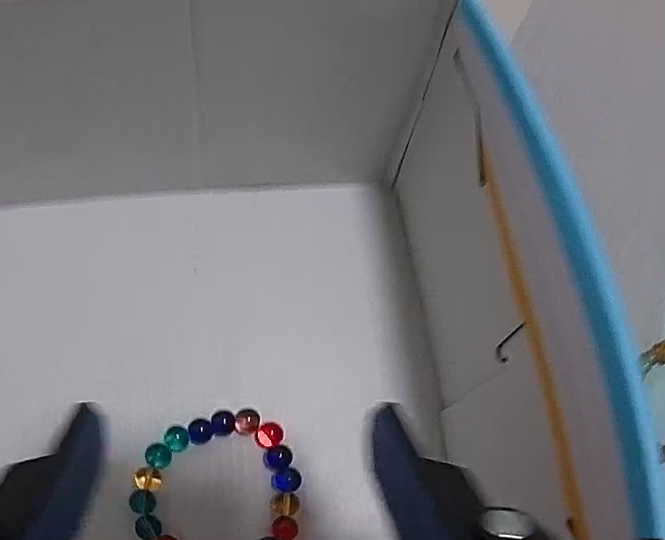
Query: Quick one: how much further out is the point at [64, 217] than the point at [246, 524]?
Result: Around 0.050 metres, I think.
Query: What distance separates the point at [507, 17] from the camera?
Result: About 0.388 metres.
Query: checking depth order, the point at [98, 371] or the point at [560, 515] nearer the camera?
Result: That would be the point at [560, 515].
